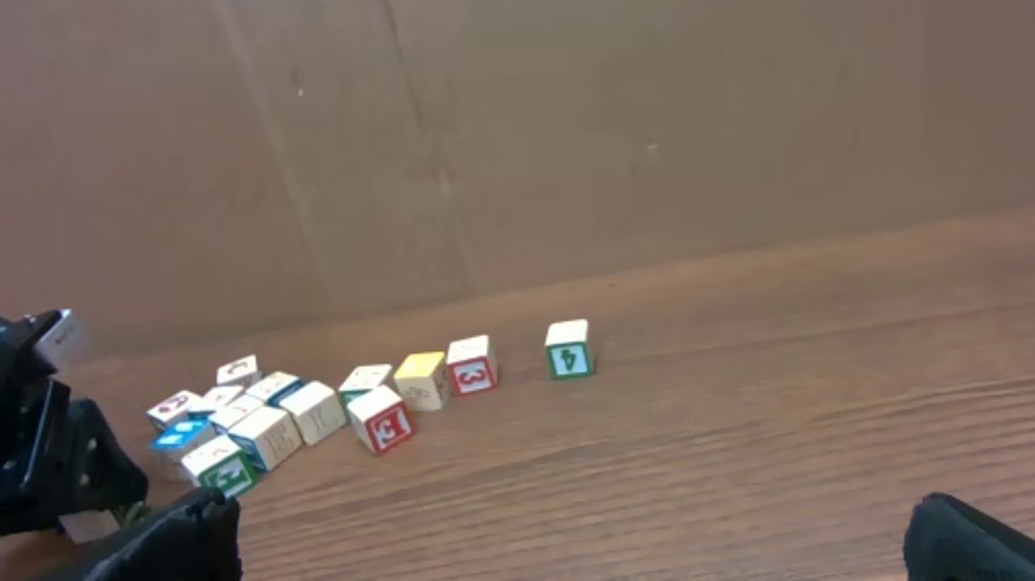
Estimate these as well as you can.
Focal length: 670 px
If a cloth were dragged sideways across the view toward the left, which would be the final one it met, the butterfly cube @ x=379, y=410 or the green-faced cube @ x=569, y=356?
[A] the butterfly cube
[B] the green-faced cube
[A] the butterfly cube
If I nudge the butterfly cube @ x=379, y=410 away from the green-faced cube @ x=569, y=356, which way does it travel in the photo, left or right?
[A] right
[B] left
[B] left
